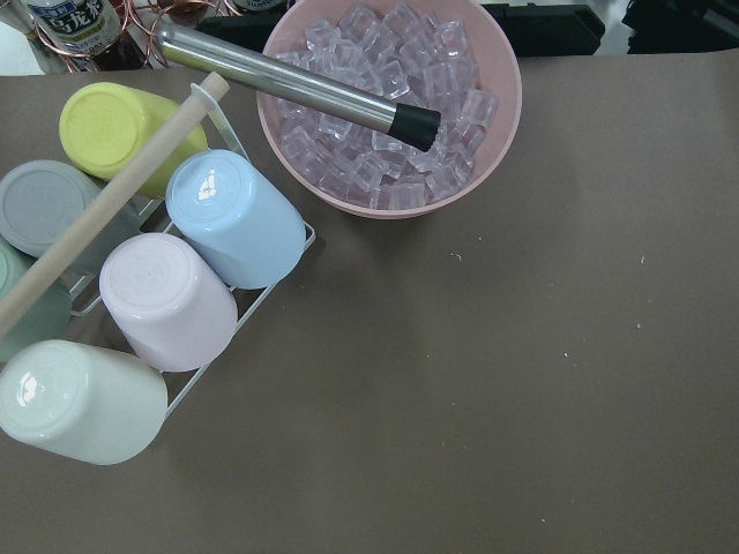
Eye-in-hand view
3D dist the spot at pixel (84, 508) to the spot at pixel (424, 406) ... 0.286 m
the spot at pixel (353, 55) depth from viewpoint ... 0.429 m
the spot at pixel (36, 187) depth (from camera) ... 0.312 m
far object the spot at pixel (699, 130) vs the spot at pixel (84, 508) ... The spot at pixel (699, 130)
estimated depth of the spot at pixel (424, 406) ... 0.453 m
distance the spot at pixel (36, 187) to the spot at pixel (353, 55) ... 0.249 m
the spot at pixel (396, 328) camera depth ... 0.464 m
